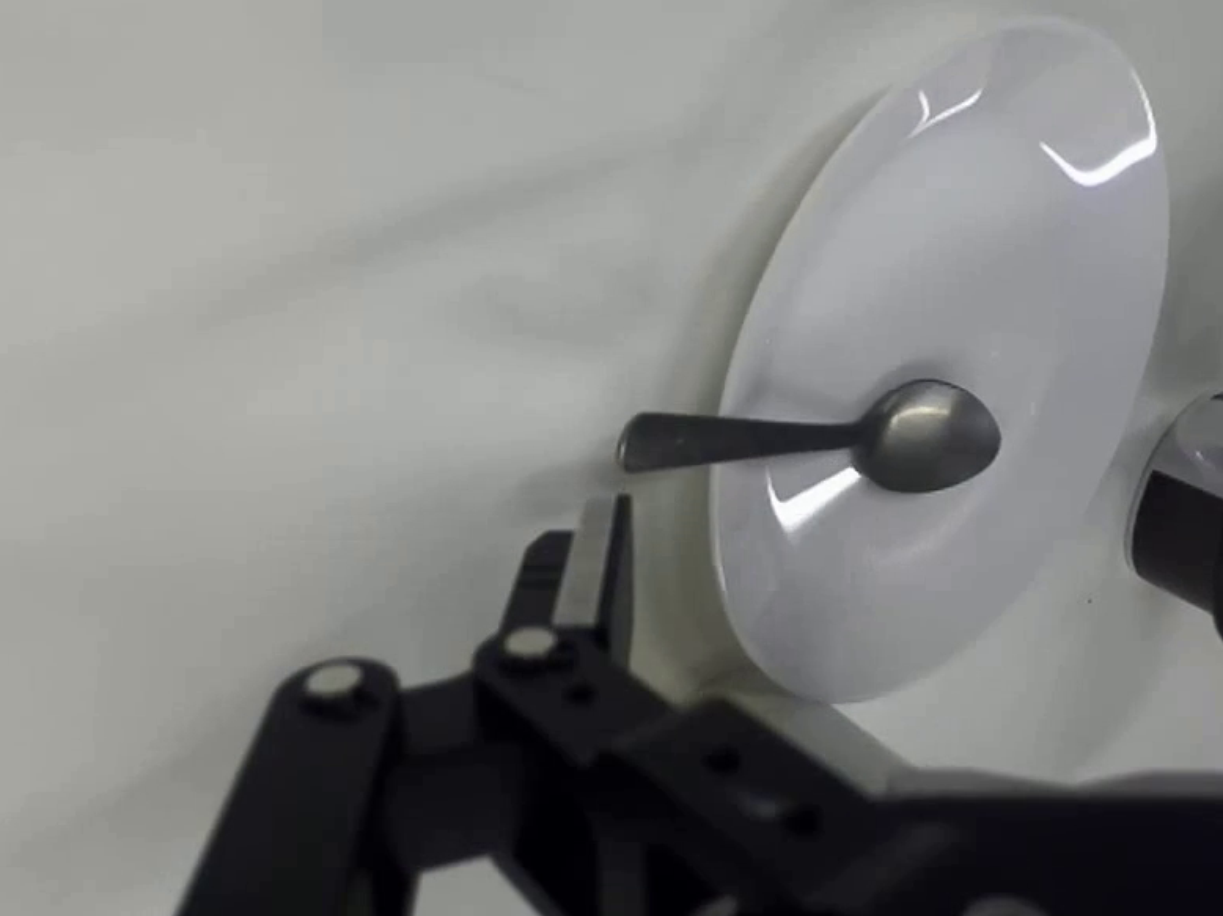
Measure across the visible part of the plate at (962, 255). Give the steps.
True span ~ 18.5 cm
Edges: (786, 686), (1094, 34)
Apparent span = sqrt((1094 - 786)**2 + (686 - 34)**2) = 721 px
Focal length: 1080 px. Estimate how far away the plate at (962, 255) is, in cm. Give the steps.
Distance from the camera = focal length * true span / apparent span = 1080 * 18.5 / 721 = 27.7 cm
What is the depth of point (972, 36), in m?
0.27
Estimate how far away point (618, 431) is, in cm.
23.5
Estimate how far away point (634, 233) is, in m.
0.22
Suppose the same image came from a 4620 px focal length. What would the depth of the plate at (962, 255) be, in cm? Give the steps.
Distance from the camera = focal length * true span / apparent span = 4620 * 18.5 / 721 = 118.5 cm
